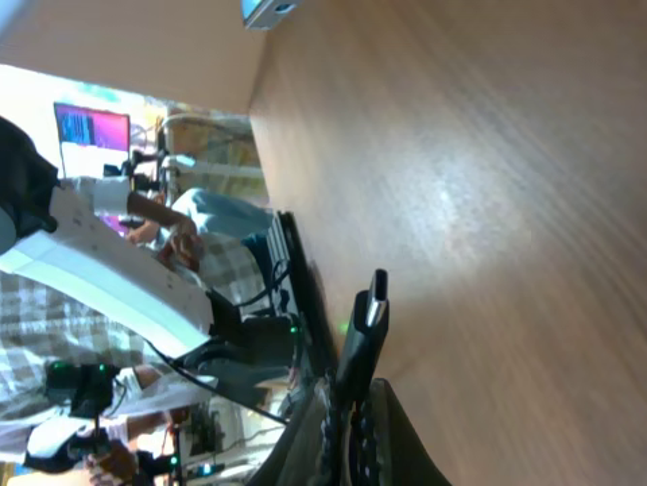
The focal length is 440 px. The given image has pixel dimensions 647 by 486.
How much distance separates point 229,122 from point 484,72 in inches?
96.88

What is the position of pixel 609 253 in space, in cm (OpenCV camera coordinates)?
(15.1, 0.5, 21.8)

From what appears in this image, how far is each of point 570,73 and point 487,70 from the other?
0.231 ft

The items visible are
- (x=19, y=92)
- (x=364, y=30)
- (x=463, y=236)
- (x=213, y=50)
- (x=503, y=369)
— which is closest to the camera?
(x=503, y=369)

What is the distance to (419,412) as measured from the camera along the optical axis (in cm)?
36.2

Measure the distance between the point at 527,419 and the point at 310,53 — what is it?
21.04 inches

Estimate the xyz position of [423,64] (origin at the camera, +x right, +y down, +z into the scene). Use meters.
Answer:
(0.088, -0.155, 0.372)

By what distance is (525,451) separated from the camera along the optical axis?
0.263 meters

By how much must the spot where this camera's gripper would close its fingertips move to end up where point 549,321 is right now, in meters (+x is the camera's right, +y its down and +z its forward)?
(0.128, 0.012, 0.156)

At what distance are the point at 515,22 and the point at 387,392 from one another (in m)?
0.289

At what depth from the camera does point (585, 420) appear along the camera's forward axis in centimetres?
22.8

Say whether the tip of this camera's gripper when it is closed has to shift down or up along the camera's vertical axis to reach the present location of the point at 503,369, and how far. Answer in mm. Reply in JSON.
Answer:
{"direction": "down", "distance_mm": 49}

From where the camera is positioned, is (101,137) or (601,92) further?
(101,137)

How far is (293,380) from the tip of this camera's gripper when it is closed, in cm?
46.4

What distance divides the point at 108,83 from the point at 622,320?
864mm

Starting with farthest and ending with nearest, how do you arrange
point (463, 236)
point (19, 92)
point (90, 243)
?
point (19, 92) → point (90, 243) → point (463, 236)

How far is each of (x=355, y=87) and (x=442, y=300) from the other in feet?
0.887

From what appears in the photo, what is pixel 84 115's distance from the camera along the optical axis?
2.456m

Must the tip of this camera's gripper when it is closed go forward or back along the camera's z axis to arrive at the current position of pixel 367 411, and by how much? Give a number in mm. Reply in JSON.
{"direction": "back", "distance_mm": 19}

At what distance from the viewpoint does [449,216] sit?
335 millimetres

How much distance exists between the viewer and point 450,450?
0.325m

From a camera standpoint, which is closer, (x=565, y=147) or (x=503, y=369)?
(x=565, y=147)

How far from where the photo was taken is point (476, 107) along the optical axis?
0.311m

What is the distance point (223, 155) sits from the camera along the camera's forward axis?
2.486 metres

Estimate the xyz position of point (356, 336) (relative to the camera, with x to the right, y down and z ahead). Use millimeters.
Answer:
(7, 19, 87)

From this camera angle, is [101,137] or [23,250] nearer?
[23,250]

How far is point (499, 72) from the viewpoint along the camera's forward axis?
0.963 feet
